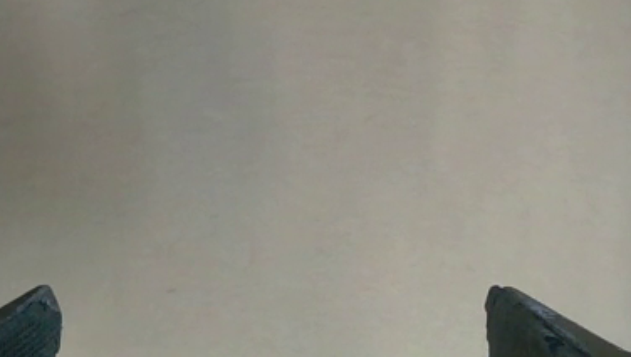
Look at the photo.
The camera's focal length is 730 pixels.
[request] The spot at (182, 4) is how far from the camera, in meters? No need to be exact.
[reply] The depth is 0.20 meters.
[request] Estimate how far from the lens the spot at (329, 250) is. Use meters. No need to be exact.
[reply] The spot at (329, 250) sits about 0.26 meters away.
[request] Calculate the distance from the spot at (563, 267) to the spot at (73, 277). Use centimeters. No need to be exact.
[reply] They're about 23 centimeters apart.
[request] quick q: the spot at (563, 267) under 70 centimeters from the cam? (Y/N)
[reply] Y
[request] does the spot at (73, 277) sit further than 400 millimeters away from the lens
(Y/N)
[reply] N
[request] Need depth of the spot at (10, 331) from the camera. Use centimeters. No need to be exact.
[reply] The camera is 12 centimeters from the spot at (10, 331).
